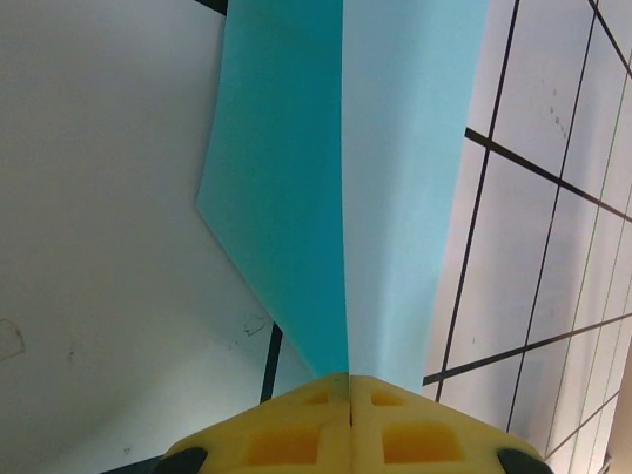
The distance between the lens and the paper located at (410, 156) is 0.147 meters.
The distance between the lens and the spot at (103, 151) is 0.084 meters.
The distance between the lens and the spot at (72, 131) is 0.080 meters.
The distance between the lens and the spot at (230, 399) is 0.116 meters.
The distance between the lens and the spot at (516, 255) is 0.233 meters.
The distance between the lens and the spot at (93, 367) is 0.091 meters.
